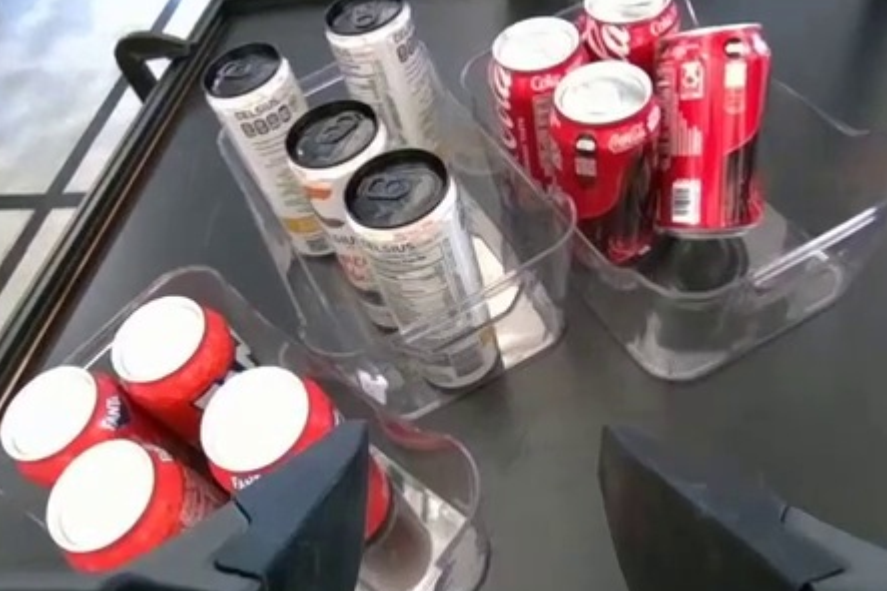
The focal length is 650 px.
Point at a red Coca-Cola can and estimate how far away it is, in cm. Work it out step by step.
Pixel: (607, 105)
Edge pixels: (559, 159), (653, 164)
Size in pixels = √((653 − 559)² + (164 − 159)²) = 94 px
Actual size ≈ 5.4 cm
Depth = focal length × actual size / size in pixels = 650 × 5.4 / 94 = 37.3 cm
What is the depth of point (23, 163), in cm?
235.2
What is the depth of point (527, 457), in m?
0.401
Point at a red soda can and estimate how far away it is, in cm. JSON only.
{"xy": [69, 413], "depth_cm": 33.2}
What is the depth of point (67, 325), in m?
0.555
